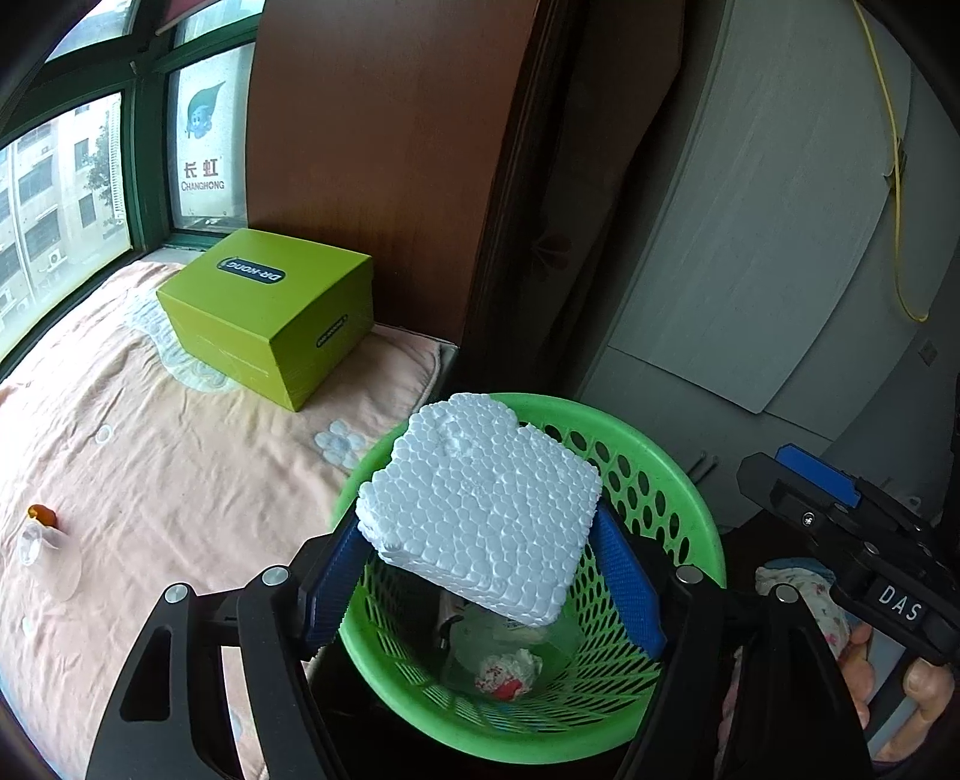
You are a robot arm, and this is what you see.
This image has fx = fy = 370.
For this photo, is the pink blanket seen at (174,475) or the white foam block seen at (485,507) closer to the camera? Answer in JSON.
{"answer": "white foam block"}

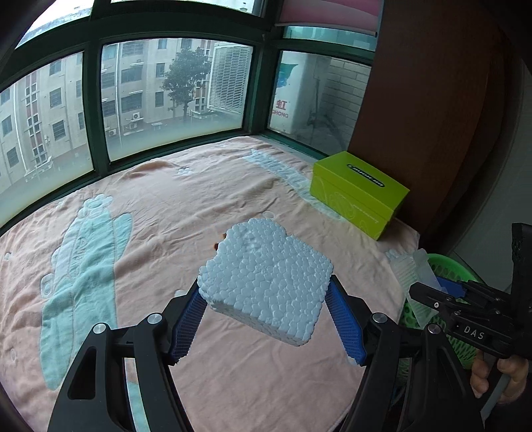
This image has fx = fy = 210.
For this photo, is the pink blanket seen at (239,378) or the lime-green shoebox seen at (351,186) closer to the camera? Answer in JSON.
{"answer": "pink blanket"}

